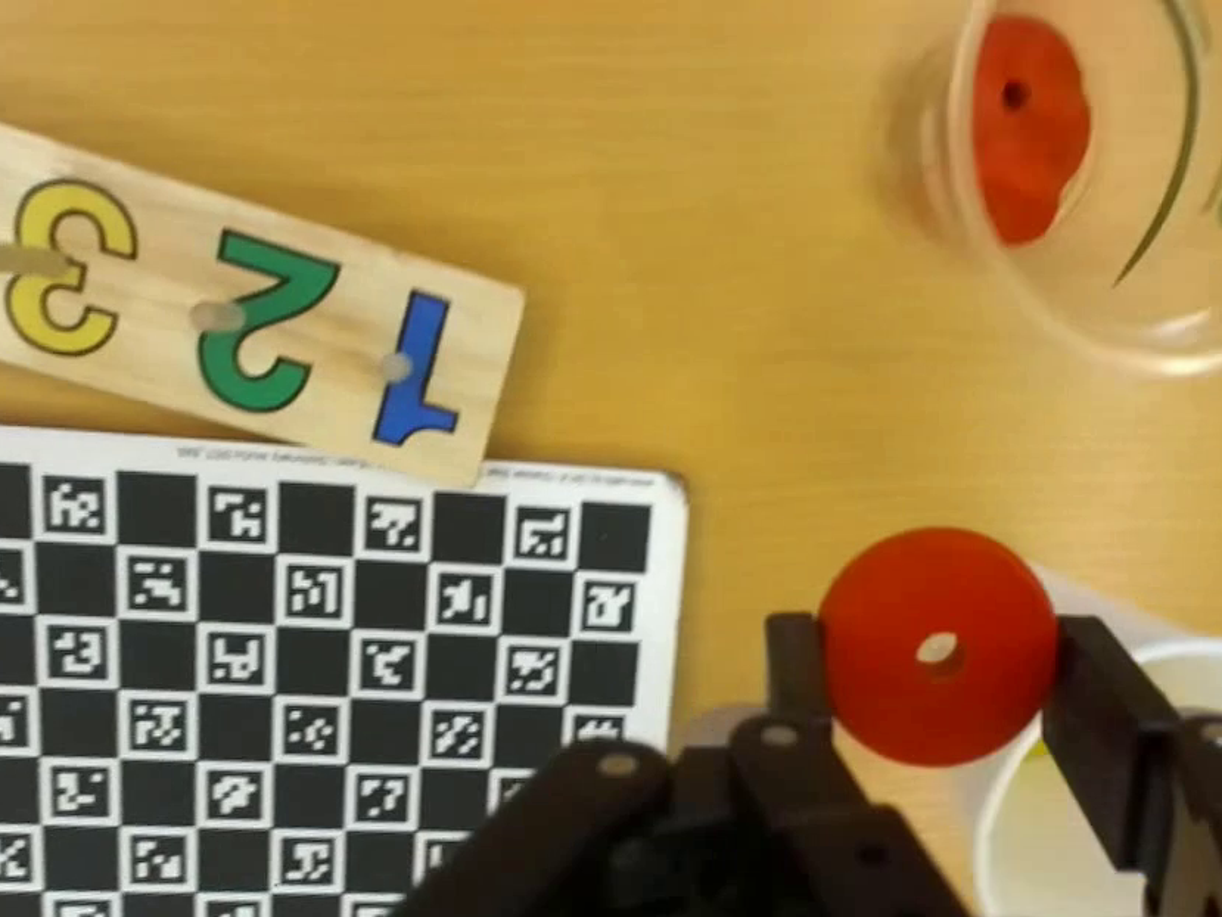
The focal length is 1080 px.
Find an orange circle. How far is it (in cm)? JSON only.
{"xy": [891, 649], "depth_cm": 15.7}
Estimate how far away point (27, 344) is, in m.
0.260
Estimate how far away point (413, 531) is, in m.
0.294
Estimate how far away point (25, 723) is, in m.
0.290
